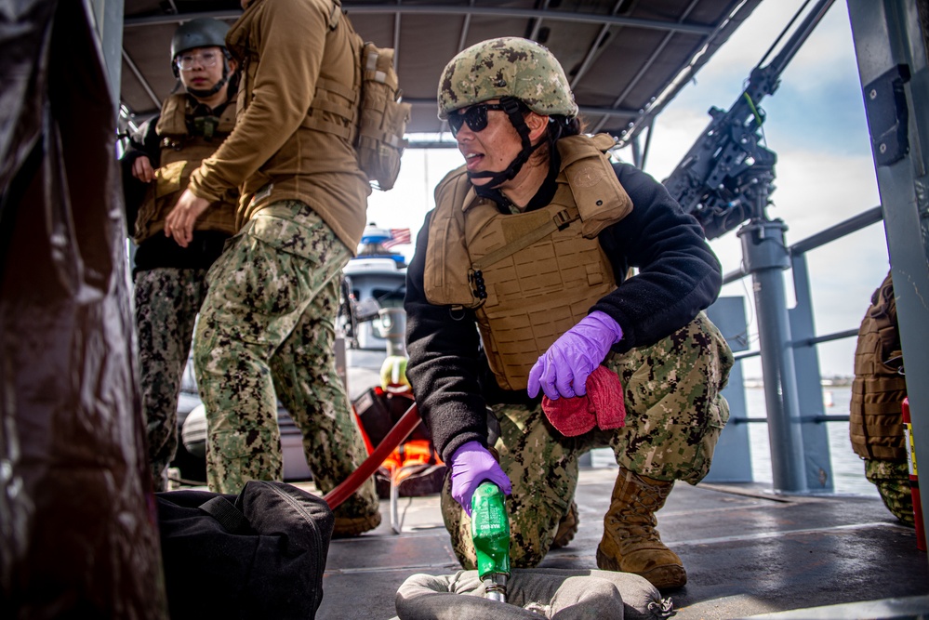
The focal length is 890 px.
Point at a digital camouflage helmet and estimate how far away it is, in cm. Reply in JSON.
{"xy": [512, 90], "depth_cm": 200.7}
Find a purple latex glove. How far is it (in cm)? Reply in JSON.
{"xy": [574, 357], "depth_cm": 166.4}
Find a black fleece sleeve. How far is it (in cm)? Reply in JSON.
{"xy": [443, 362], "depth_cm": 193.4}
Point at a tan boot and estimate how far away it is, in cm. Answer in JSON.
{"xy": [639, 533], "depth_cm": 180.2}
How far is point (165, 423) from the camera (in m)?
2.334
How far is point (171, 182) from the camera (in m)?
2.426
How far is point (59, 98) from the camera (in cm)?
95.2
